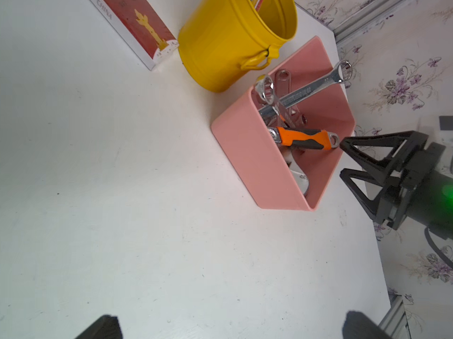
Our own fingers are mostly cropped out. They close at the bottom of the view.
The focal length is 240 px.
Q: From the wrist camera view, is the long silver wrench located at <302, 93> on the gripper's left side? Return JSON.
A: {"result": false}
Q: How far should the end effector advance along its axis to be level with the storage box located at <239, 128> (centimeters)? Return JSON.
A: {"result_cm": 21.7}
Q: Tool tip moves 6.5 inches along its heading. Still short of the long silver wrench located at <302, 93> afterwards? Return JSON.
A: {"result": true}
